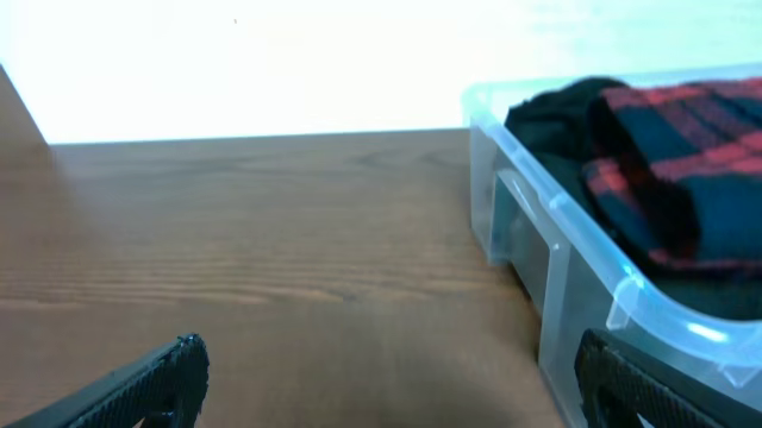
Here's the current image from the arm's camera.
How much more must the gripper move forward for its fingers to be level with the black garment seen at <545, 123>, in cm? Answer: about 26.2 centimeters
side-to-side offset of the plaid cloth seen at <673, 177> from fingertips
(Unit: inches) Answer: right 5.8 inches
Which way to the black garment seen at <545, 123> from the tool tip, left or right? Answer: right
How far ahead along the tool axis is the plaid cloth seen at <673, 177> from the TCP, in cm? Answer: about 11.2 centimeters
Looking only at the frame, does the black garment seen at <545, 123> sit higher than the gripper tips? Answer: yes
